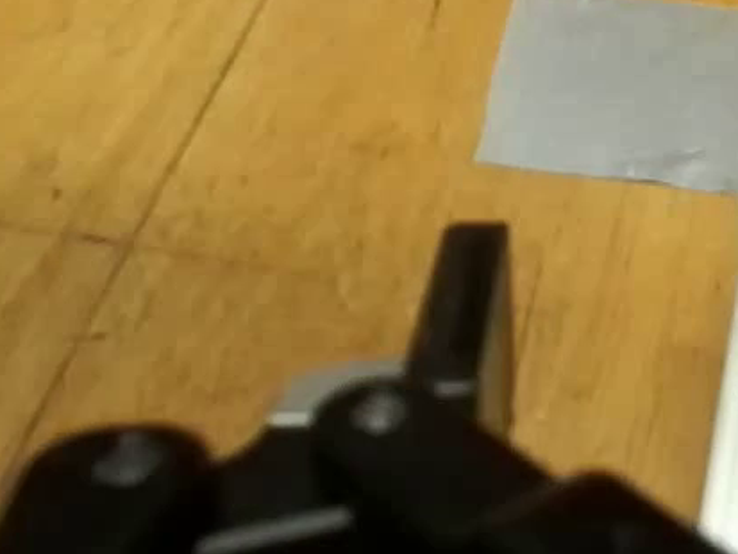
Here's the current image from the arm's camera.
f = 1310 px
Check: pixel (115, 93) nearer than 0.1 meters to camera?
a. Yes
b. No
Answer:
b
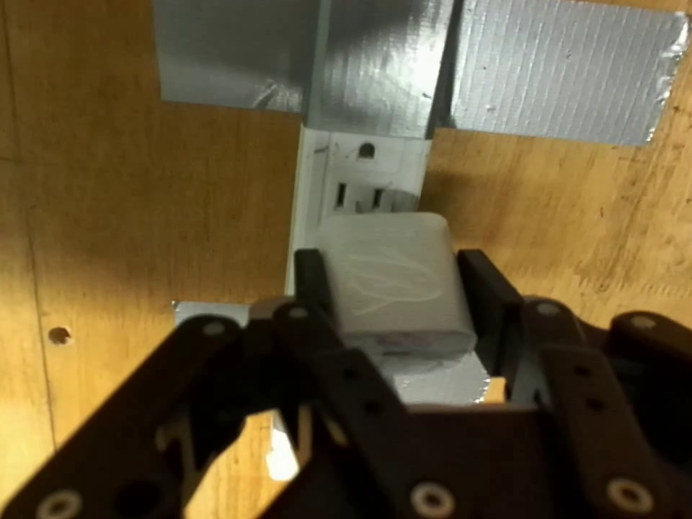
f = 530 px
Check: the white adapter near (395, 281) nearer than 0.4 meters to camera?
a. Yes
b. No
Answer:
a
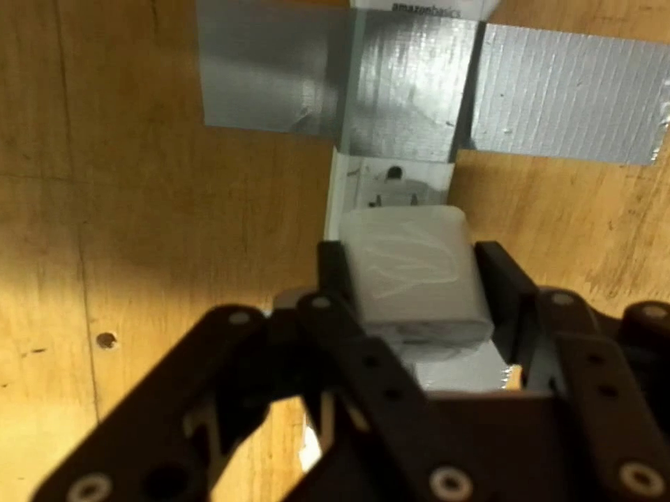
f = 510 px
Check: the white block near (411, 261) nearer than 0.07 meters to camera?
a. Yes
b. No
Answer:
b
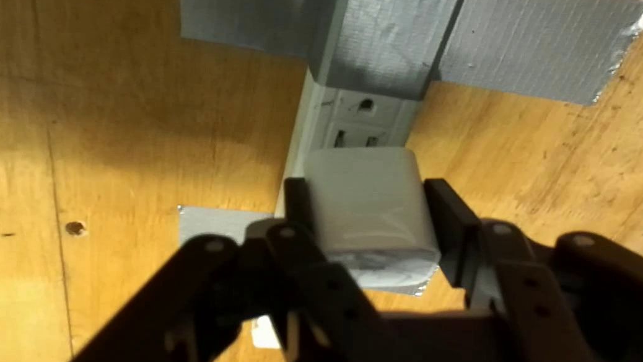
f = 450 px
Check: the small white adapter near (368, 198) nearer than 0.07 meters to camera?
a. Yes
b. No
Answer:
b
